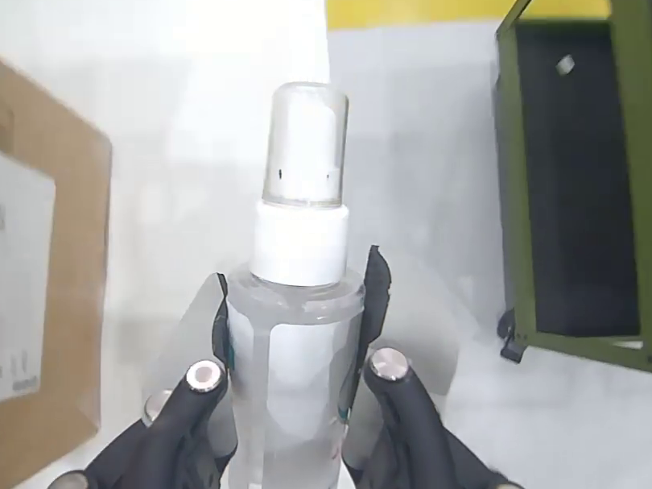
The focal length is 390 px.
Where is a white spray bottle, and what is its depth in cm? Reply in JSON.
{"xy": [295, 304], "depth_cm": 9.7}
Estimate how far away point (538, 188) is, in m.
0.748
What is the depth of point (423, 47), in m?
0.932
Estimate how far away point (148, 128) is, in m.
0.306
